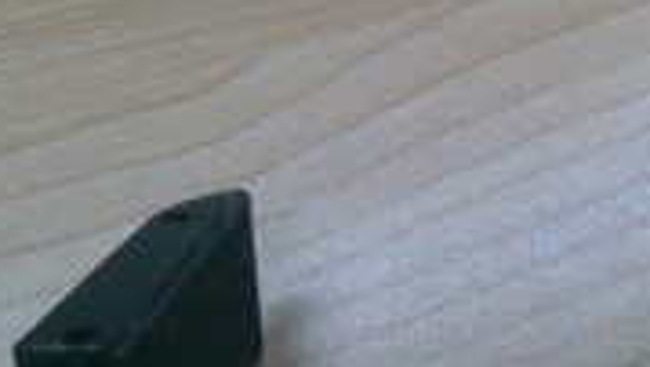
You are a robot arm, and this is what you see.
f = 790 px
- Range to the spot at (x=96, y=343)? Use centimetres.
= 6.7
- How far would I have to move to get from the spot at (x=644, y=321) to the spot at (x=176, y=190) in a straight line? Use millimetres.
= 73
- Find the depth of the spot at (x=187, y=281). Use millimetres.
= 77
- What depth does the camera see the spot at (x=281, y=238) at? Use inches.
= 4.7
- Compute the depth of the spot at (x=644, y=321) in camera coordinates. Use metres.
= 0.107
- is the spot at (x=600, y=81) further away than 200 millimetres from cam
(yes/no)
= no
